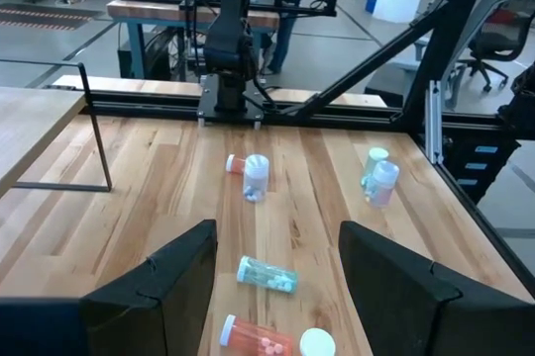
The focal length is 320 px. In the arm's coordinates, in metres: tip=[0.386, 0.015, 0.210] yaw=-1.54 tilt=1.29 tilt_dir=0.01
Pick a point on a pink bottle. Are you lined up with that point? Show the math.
Pink bottle: pixel (247, 337)
Going straight down, the gripper lands: below the image
Error right in the image ~ -0.006 m
Error up in the image ~ 0.078 m
Image right, in the arm's axes = (cos(yaw), sin(yaw)) = (cos(-1.54), sin(-1.54)) = (0.031, -1.000)
Image up, in the arm's axes = (-sin(yaw), cos(yaw)) = (1.000, 0.031)
Move = error right * image right + error up * image up = -0.006 * (0.031, -1.000) + 0.078 * (1.000, 0.031) = (0.078, 0.008) m
Goal = tip + move = (0.386, 0.015) + (0.078, 0.008) = (0.464, 0.023) m
Length of the move = sqrt(0.078**2 + 0.008**2) = 0.078 m
Lined up (within 0.02 m)? 0.078 >= 0.02, so no
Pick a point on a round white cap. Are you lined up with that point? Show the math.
Round white cap: pixel (322, 340)
Going straight down, the gripper lands: below the image
Error right in the image ~ 0.066 m
Error up in the image ~ 0.078 m
Image right, in the arm's axes = (cos(yaw), sin(yaw)) = (cos(-1.54), sin(-1.54)) = (0.031, -1.000)
Image up, in the arm's axes = (-sin(yaw), cos(yaw)) = (1.000, 0.031)
Move = error right * image right + error up * image up = 0.066 * (0.031, -1.000) + 0.078 * (1.000, 0.031) = (0.080, -0.064) m
Goal = tip + move = (0.386, 0.015) + (0.080, -0.064) = (0.466, -0.049) m
Length of the move = sqrt(0.080**2 + (-0.064)**2) = 0.102 m
Lined up (within 0.02 m)? 0.102 >= 0.02, so no
